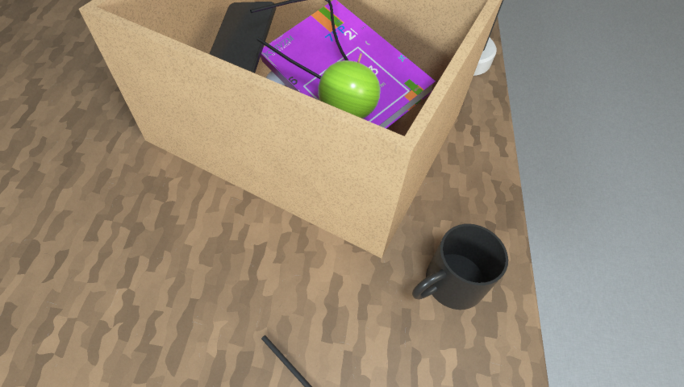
**What is the depth value of the phone at [243, 34]?**
approximately 0.569 m

**Compared with the point at [655, 211], is the point at [115, 256] farther from the camera? (yes/no)**
no

**How far is it from the phone at [243, 34] over to the mug at [469, 262]?**
approximately 0.423 m

